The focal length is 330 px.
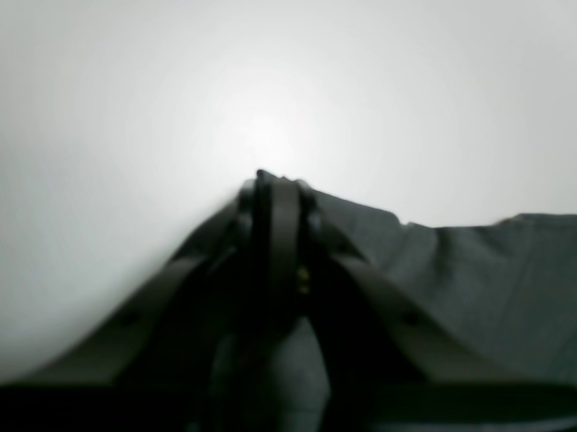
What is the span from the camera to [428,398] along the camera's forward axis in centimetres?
4.1

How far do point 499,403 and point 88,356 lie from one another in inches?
2.35

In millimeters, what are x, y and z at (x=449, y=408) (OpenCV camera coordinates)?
(20, 23, 40)

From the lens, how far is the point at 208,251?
0.09m

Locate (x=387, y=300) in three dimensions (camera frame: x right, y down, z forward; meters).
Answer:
(0.021, 0.018, 0.071)

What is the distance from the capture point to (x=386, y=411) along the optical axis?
39 mm

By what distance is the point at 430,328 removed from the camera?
2.52 inches

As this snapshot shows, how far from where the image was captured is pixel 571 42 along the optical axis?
180 millimetres

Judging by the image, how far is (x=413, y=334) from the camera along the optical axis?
0.200 ft

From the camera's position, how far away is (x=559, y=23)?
181 millimetres

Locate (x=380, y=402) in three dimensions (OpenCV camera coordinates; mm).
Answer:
(11, 23, 40)

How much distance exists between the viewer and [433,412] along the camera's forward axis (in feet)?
0.13

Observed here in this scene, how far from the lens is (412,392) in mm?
41
